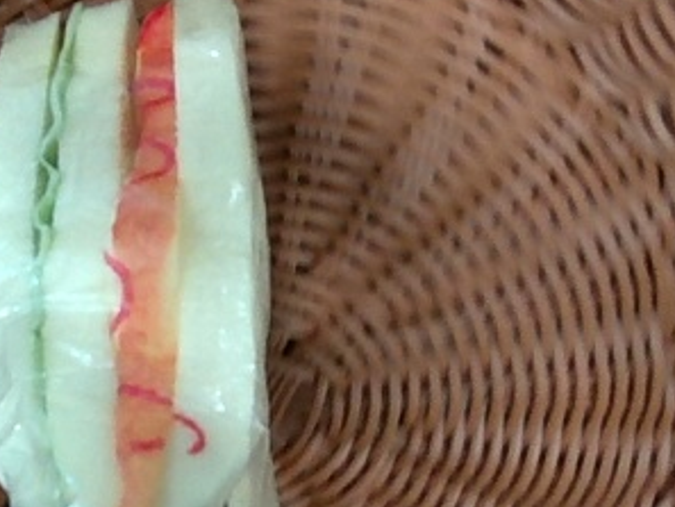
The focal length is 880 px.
**Question:** Can the camera see the sandwich right now? Yes or no?
**Answer:** yes

